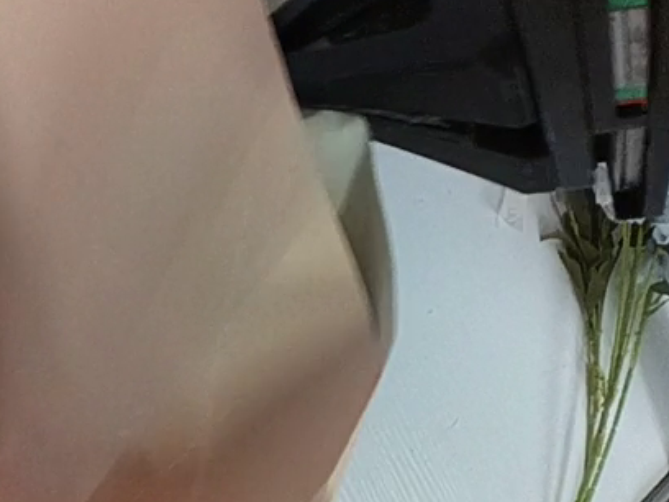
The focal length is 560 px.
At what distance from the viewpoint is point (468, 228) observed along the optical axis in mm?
392

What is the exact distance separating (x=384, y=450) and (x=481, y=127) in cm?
25.2

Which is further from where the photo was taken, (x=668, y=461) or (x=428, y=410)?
(x=668, y=461)

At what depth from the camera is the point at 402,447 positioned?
323 mm

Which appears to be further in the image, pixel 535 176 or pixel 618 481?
pixel 618 481

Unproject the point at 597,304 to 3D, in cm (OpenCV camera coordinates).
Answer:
(20.8, 4.1, 40.7)

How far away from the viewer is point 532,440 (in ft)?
1.174

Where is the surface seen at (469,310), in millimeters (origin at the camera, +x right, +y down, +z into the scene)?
(92, 40, 371)

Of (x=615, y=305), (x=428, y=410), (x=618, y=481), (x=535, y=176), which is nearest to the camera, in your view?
(x=535, y=176)

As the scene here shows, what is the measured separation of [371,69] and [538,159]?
0.122ft

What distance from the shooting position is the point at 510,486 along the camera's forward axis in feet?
1.119

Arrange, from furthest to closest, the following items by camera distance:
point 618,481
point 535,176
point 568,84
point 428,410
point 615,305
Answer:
1. point 615,305
2. point 618,481
3. point 428,410
4. point 535,176
5. point 568,84

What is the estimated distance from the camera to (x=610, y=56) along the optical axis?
71 millimetres

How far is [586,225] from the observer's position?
421 millimetres

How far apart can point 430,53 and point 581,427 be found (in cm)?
37.3

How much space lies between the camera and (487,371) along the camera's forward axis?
36.1 centimetres

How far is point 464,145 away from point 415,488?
10.37 inches

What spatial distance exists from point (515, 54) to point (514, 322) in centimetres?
32.9

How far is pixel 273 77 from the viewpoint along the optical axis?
0.137 m

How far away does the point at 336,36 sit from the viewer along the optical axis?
0.130 metres

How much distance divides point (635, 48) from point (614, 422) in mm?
393

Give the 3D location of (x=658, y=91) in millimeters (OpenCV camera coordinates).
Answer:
(52, -25, 76)
